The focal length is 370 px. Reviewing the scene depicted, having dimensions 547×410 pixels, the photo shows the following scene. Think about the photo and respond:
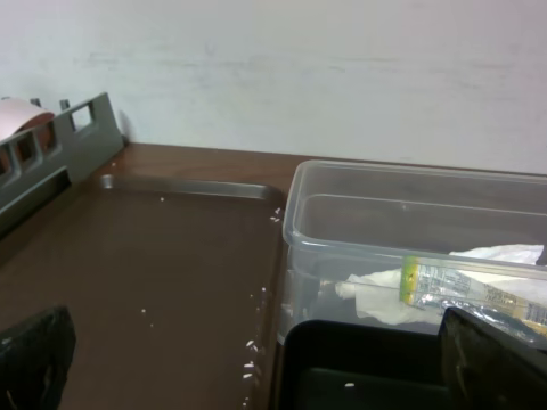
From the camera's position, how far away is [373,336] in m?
0.25

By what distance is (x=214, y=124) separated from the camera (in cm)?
61.8

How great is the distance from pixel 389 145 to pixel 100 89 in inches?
19.32

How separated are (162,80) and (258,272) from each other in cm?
39.5

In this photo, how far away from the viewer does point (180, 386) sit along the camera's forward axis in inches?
9.97

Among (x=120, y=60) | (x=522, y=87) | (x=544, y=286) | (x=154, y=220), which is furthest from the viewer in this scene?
(x=120, y=60)

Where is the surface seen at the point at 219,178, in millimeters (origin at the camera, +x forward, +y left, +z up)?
(538, 80, 39)

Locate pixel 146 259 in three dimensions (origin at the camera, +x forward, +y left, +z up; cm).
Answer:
(37.0, 13.0, -5.5)

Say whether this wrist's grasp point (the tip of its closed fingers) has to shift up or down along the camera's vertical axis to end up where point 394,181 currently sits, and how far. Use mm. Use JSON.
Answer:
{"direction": "up", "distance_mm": 56}

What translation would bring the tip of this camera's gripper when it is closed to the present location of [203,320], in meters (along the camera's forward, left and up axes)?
(0.210, 0.053, -0.062)

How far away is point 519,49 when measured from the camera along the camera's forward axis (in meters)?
0.51

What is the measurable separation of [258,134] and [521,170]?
1.341 feet

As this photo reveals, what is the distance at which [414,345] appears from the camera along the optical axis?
250mm

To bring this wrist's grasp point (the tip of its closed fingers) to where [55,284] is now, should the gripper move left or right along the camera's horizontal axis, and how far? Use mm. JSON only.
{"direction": "left", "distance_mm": 200}

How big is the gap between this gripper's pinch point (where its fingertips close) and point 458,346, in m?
0.05

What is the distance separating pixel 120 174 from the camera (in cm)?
50.7

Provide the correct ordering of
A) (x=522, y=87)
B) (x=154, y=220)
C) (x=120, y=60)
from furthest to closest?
(x=120, y=60) > (x=522, y=87) > (x=154, y=220)

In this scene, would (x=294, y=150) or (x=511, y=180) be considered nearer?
(x=511, y=180)

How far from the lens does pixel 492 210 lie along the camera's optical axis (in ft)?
1.12

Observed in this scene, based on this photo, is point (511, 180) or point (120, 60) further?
point (120, 60)

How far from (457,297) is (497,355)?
25.2 centimetres

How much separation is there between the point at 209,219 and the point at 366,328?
9.57 inches

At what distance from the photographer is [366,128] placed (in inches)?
23.02

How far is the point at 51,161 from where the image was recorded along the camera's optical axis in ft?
1.51

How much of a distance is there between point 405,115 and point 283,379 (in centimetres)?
44.9

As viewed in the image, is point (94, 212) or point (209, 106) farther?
point (209, 106)

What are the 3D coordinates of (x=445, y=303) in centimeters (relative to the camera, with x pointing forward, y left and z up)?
(30.2, -13.6, -7.8)
